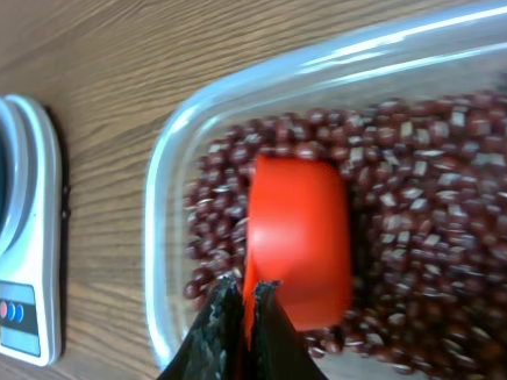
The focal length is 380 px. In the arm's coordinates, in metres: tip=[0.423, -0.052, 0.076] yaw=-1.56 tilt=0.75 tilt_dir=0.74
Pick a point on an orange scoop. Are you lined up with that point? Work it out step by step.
Orange scoop: at (297, 223)
Going straight down, the gripper lands at: (294, 290)
Error right in the image ≈ 0.000 m
Error up in the image ≈ 0.020 m
Image right, in the arm's axes = (cos(yaw), sin(yaw)) = (cos(-1.56), sin(-1.56)) = (0.011, -1.000)
Image up, in the arm's axes = (-sin(yaw), cos(yaw)) = (1.000, 0.011)
Move = error right × image right + error up × image up = 0.000 × (0.011, -1.000) + 0.020 × (1.000, 0.011) = (0.020, 0.000) m
Target = tip + move = (0.423, -0.052) + (0.020, 0.000) = (0.443, -0.052) m
Length of the move = √(0.020² + 0.000²) = 0.02000 m
Lined up (within 0.02 m)? 0.02000 ≥ 0.02, so no
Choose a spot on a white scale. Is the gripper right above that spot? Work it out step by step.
White scale: at (9, 298)
Going straight down, the gripper lands at: (294, 290)
Error right in the image ≈ -0.284 m
Error up in the image ≈ -0.049 m
Image right, in the arm's axes = (cos(yaw), sin(yaw)) = (cos(-1.56), sin(-1.56)) = (0.011, -1.000)
Image up, in the arm's axes = (-sin(yaw), cos(yaw)) = (1.000, 0.011)
Move = error right × image right + error up × image up = -0.284 × (0.011, -1.000) + (-0.049) × (1.000, 0.011) = (-0.052, 0.283) m
Target = tip + move = (0.423, -0.052) + (-0.052, 0.283) = (0.371, 0.231) m
Length of the move = √((-0.052)² + 0.283²) = 0.288 m
Lined up (within 0.02 m)? 0.288 ≥ 0.02, so no
